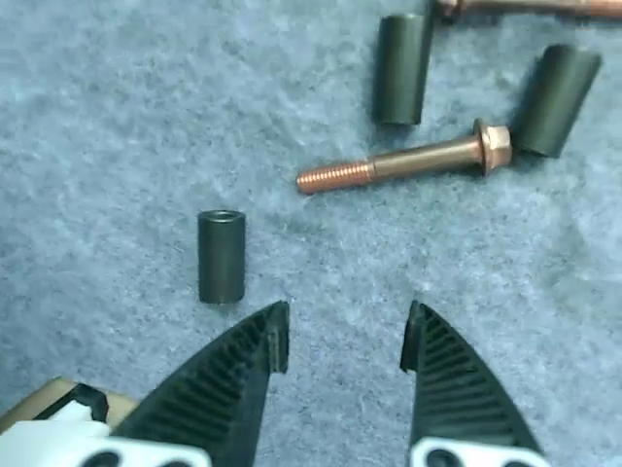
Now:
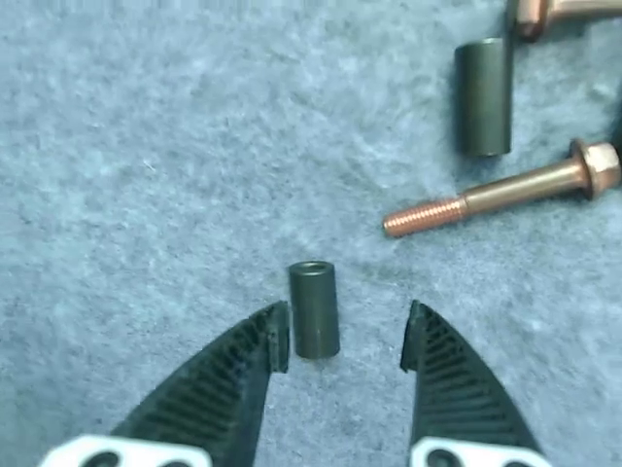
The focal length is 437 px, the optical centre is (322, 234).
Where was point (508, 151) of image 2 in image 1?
[418, 123]
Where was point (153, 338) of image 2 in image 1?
[55, 274]
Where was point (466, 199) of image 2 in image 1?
[375, 164]
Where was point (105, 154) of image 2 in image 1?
[22, 80]
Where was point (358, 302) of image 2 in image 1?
[267, 254]
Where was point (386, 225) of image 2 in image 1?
[299, 181]
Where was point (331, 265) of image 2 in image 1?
[243, 215]
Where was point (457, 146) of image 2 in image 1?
[373, 113]
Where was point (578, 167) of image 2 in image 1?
[476, 144]
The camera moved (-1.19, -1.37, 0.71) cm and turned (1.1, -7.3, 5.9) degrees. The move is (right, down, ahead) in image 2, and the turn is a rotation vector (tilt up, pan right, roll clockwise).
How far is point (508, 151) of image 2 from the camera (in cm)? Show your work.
In image 1: (418, 123)
Lens distortion: small
With the camera's turn undone = (418, 123) rotated by (-1.1, 7.3, -5.9) degrees = (466, 116)
Disparity in x = 466 - 508 = -42 px
Pixels from centre = 466 - 322 = 144 px
Depth = (focal length * move right - pixels from centre * move ahead) / disparity = (437 * (-1.19) - 144 * 0.71) / (-42) = (-520.03 - 102.24) / (-42) = -622.27 / (-42) = 14.8 cm
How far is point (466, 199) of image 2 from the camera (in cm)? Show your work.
In image 1: (375, 164)
Lens distortion: small
With the camera's turn undone = (375, 164) rotated by (-1.1, 7.3, -5.9) degrees = (425, 163)
Disparity in x = 425 - 466 = -41 px
Pixels from centre = 425 - 322 = 103 px
Depth = (focal length * move right - pixels from centre * move ahead) / disparity = (437 * (-1.19) - 103 * 0.71) / (-41) = (-520.03 - 73.13) / (-41) = -593.16 / (-41) = 14.5 cm
